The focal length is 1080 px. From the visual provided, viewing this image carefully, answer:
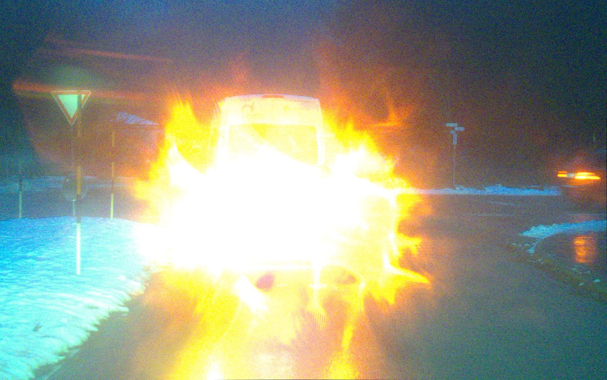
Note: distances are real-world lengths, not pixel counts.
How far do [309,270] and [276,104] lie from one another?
8280 mm

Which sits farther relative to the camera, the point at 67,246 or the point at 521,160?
the point at 521,160

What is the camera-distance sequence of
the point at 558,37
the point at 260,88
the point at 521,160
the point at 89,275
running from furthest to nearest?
the point at 558,37
the point at 521,160
the point at 260,88
the point at 89,275

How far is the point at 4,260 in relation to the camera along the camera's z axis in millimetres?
13914

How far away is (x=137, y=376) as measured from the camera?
790 cm

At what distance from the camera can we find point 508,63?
57.0 m

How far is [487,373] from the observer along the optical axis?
26.5 feet

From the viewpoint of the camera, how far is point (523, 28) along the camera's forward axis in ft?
187

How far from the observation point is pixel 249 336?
1068cm

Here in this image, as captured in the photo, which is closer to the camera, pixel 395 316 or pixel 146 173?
pixel 395 316

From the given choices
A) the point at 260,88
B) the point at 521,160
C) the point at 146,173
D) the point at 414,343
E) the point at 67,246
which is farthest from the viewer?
the point at 521,160

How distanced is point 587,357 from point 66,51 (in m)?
16.7

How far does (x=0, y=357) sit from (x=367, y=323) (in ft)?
13.3

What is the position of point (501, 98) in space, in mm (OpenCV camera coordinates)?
(10676, -4659, 57914)

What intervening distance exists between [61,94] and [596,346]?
16.3 metres

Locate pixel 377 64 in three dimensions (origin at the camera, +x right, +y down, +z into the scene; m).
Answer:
(4.13, -6.54, 58.60)

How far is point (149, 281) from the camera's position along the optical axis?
42.9 ft

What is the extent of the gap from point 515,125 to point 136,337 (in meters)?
50.3

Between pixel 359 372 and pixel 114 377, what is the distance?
1.78 metres

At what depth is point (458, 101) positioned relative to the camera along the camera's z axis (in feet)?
166

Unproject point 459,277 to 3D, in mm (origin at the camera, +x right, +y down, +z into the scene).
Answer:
(2167, 1245, 14846)

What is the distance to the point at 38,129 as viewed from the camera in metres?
23.2

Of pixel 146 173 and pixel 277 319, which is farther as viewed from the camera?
pixel 146 173
